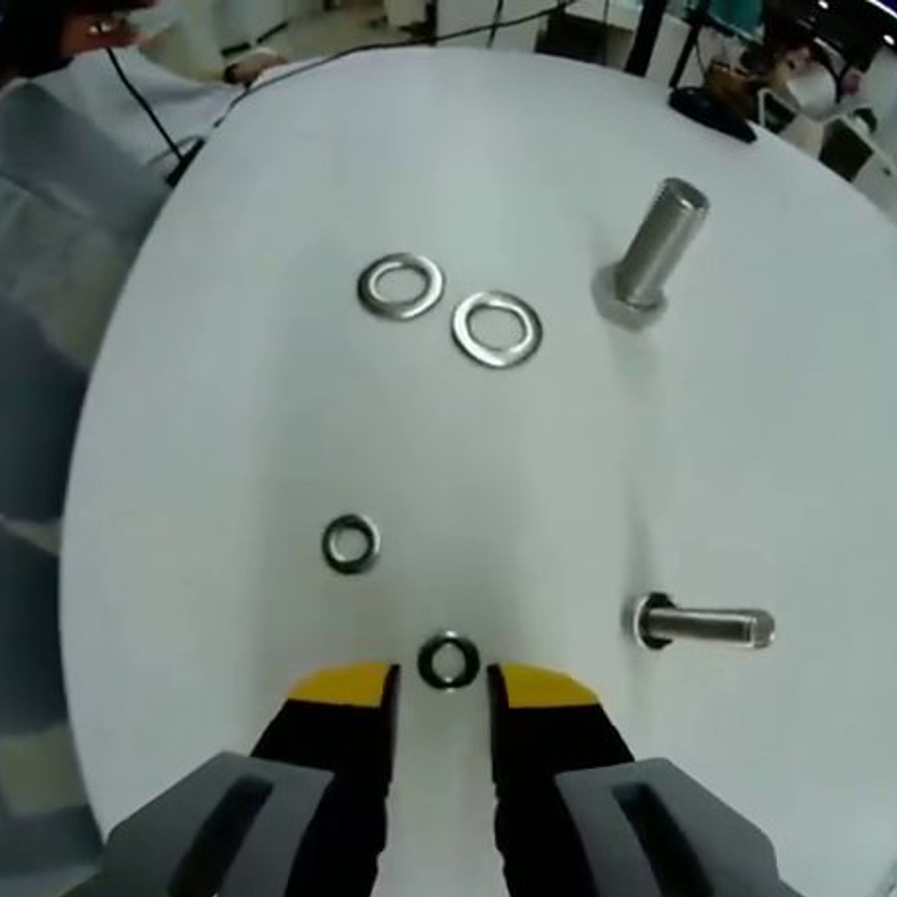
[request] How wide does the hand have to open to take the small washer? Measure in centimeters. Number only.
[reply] 1.9
